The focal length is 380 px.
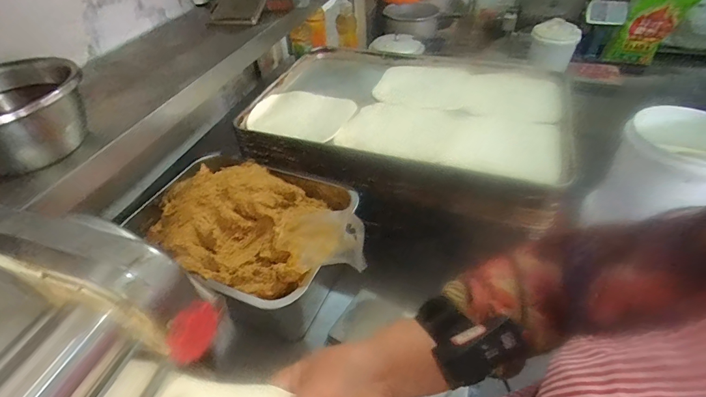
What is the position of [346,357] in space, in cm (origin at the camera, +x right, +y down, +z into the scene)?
(-0.6, 14.0, 33.3)

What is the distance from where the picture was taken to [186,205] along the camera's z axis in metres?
0.580

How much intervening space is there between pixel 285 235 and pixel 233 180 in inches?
5.43

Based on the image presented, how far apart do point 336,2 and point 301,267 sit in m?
0.985

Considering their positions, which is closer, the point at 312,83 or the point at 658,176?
the point at 312,83

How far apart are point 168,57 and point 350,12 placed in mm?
638

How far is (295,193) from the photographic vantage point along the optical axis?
2.133 feet

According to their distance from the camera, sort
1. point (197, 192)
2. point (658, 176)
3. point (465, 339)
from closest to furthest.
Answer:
point (465, 339) < point (197, 192) < point (658, 176)

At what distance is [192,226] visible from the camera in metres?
0.566

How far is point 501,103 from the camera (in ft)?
2.957

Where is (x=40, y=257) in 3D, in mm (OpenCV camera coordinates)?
(-243, 46, 294)

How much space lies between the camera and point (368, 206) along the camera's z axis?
28.49 inches

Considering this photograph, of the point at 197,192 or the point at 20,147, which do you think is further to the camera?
the point at 197,192

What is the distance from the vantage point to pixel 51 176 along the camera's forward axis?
52.7cm

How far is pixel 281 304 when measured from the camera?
49.9 centimetres

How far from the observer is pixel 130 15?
82.4 cm

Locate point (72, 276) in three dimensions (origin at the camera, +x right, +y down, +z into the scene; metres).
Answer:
(-0.207, 0.058, 0.279)

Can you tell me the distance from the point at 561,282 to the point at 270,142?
52.9cm

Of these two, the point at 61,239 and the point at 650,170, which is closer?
the point at 61,239

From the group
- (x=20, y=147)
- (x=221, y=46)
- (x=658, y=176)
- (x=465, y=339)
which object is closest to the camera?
(x=465, y=339)

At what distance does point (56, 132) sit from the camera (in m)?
0.511

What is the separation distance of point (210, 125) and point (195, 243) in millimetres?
705

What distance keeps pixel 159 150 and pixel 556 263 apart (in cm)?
101.6
